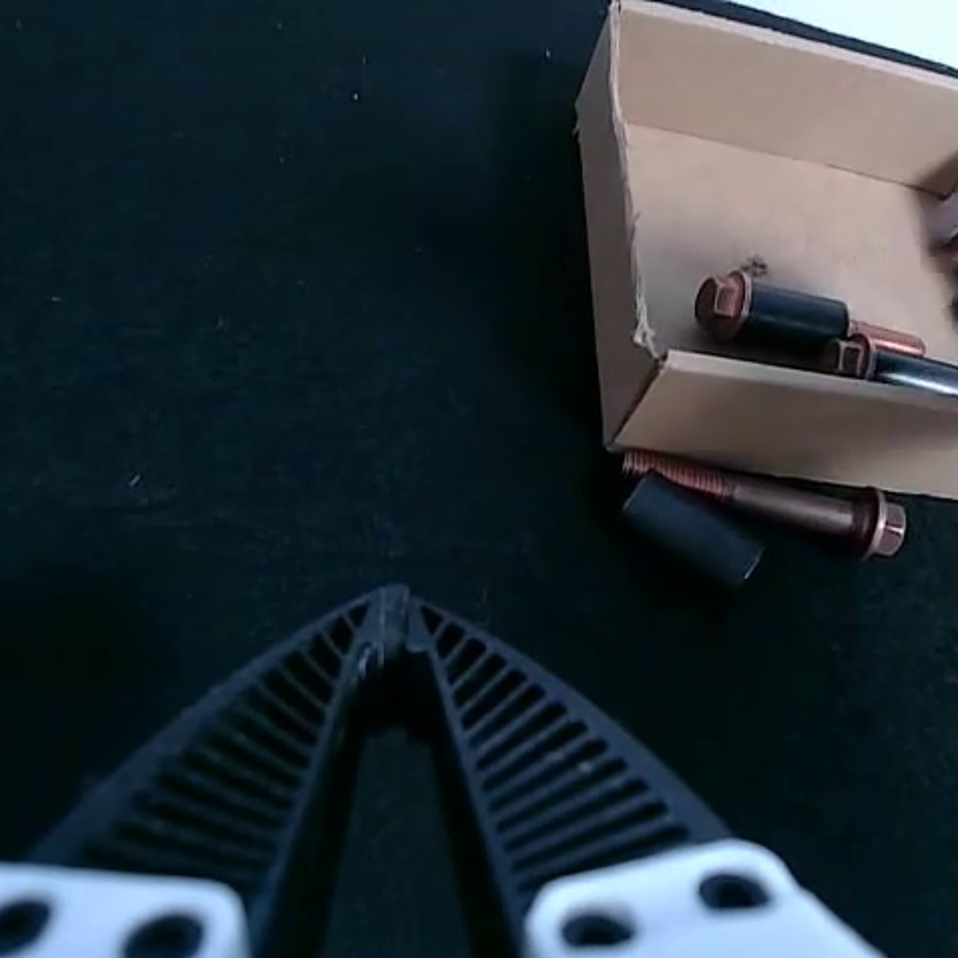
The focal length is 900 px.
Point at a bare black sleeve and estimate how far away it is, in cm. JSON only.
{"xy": [687, 527], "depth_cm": 21.5}
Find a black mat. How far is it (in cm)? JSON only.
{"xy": [163, 302], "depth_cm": 23.0}
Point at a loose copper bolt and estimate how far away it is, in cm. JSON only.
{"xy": [764, 501], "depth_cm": 22.8}
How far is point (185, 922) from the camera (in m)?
0.072
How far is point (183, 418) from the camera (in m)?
0.213
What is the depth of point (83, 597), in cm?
18.5
